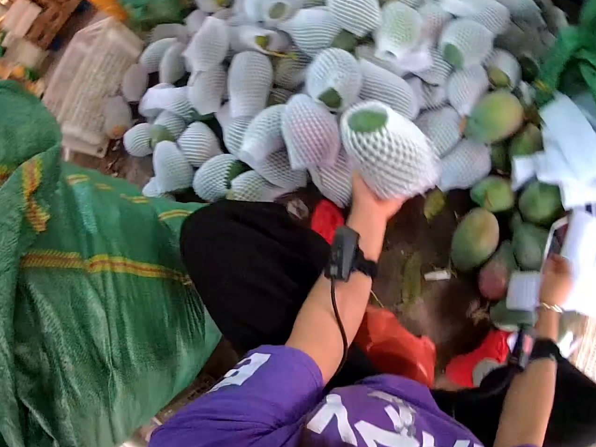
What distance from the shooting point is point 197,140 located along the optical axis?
2.670 ft

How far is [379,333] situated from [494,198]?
43.1 centimetres

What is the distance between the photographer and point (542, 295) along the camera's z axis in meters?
0.361

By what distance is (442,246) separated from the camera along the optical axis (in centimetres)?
67.9

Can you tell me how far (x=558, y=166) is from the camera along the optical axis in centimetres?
39.9

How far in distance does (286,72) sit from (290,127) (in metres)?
0.225

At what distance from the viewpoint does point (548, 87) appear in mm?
409

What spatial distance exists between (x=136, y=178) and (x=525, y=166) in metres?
1.238

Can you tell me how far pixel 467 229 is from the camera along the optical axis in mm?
587

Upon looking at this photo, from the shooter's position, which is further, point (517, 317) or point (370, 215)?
point (517, 317)

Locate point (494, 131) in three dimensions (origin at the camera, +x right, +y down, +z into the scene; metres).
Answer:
(0.458, -0.219, 0.536)

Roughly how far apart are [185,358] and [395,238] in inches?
22.51

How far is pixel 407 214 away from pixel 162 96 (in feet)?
2.794

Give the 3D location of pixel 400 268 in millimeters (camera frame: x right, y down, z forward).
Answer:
(262, 117, 702)

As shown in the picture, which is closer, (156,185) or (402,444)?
(402,444)

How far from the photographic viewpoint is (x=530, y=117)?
0.490m

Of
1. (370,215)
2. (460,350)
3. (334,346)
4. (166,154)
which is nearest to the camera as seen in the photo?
(334,346)

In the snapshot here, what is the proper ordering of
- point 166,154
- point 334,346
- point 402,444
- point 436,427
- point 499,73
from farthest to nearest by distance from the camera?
point 166,154 > point 499,73 > point 334,346 > point 436,427 > point 402,444

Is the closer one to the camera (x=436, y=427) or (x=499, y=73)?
(x=436, y=427)

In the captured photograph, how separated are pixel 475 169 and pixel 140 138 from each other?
3.454ft

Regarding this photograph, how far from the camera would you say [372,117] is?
35.2cm

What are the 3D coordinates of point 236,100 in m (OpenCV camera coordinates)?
(-0.169, -0.324, 0.707)

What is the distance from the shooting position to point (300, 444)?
0.548 ft
